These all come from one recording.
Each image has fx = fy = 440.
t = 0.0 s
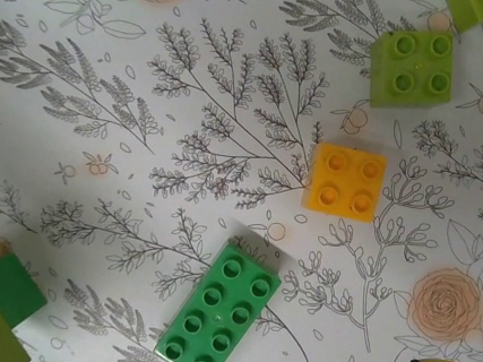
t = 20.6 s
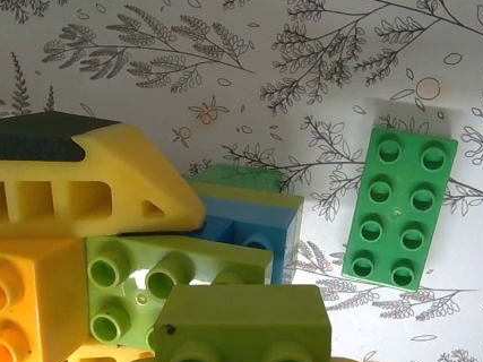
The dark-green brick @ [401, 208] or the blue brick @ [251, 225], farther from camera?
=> the dark-green brick
